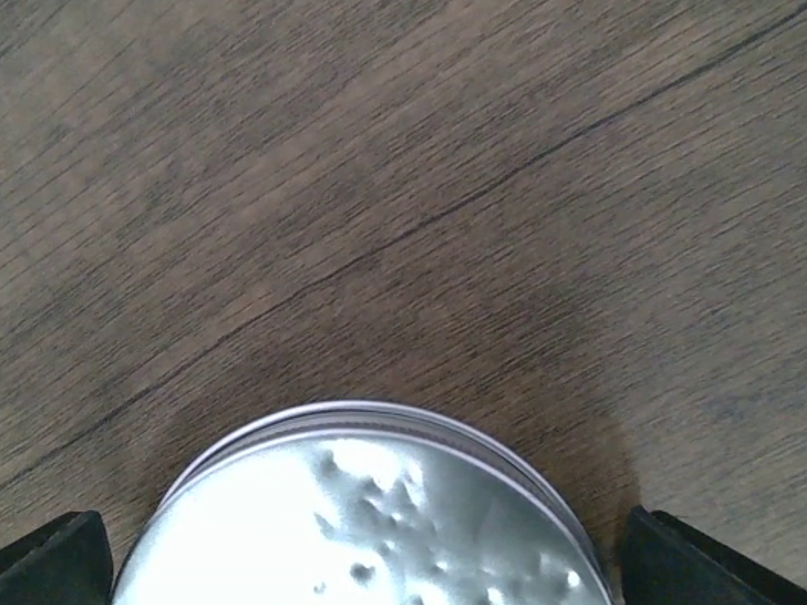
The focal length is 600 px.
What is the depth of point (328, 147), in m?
0.10
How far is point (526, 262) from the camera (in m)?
0.10
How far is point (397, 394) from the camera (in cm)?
10.0
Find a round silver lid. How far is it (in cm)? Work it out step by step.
Location: (337, 564)
Edge pixels: (126, 565), (594, 565)
Apparent size = 594 - 126 = 468 px
Real size: about 6.9 cm
Distance from the camera = focal length * real size / apparent size = 600 * 6.9 / 468 = 8.8 cm
